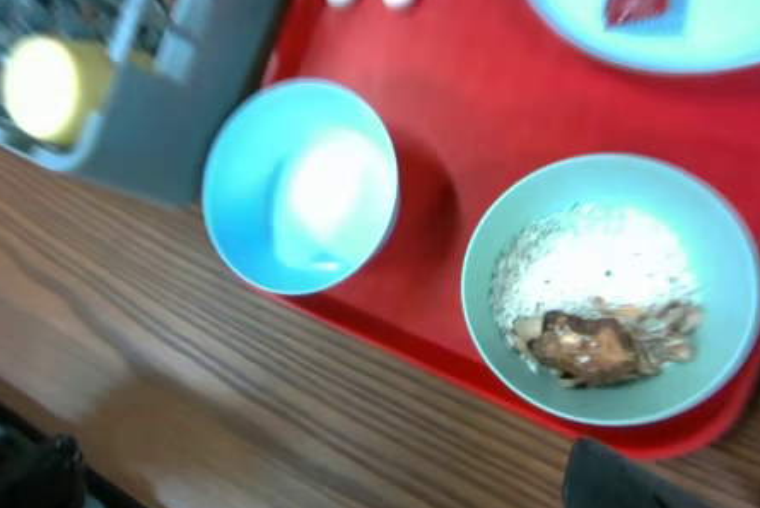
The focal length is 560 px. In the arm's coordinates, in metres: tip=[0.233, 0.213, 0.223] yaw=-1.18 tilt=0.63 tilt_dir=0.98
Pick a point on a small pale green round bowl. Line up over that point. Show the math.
Small pale green round bowl: pixel (610, 180)
Going straight down, the gripper lands at: (479, 353)
Gap right in the image ≈ 0.066 m
Gap up in the image ≈ 0.085 m
Image right, in the arm's axes = (cos(yaw), sin(yaw)) = (cos(-1.18), sin(-1.18)) = (0.381, -0.925)
Image up, in the arm's axes = (-sin(yaw), cos(yaw)) = (0.925, 0.381)
Move = gap right * image right + gap up * image up = 0.066 * (0.381, -0.925) + 0.085 * (0.925, 0.381) = (0.104, -0.029) m
Goal = tip + move = (0.233, 0.213) + (0.104, -0.029) = (0.337, 0.184) m
Length of the move = sqrt(0.104^2 + (-0.029)^2) = 0.108 m
Lined up before moving (within 0.02 m)? 0.108 >= 0.02, so no
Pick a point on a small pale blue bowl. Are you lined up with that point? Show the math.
Small pale blue bowl: pixel (291, 254)
Going straight down, the gripper lands at: (479, 353)
Gap right in the image ≈ -0.115 m
Gap up in the image ≈ 0.059 m
Image right, in the arm's axes = (cos(yaw), sin(yaw)) = (cos(-1.18), sin(-1.18)) = (0.381, -0.925)
Image up, in the arm's axes = (-sin(yaw), cos(yaw)) = (0.925, 0.381)
Move = gap right * image right + gap up * image up = -0.115 * (0.381, -0.925) + 0.059 * (0.925, 0.381) = (0.011, 0.129) m
Goal = tip + move = (0.233, 0.213) + (0.011, 0.129) = (0.244, 0.342) m
Length of the move = sqrt(0.011^2 + 0.129^2) = 0.129 m
Lined up (within 0.02 m)? 0.129 >= 0.02, so no
